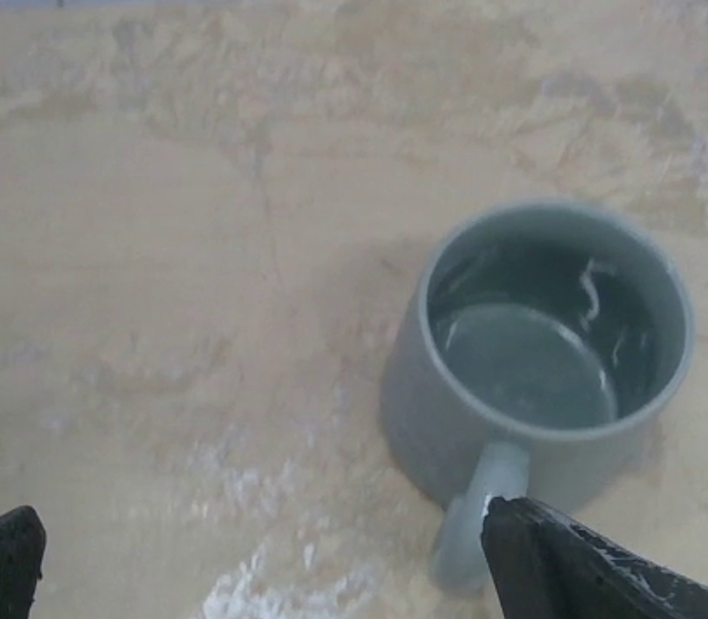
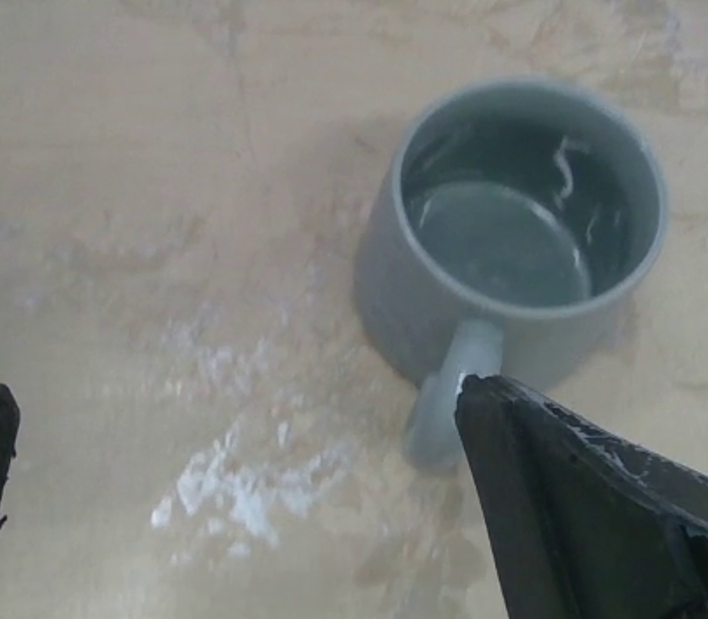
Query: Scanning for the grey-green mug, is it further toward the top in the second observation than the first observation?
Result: yes
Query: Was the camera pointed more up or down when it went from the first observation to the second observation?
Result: down
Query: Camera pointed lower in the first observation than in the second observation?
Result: no
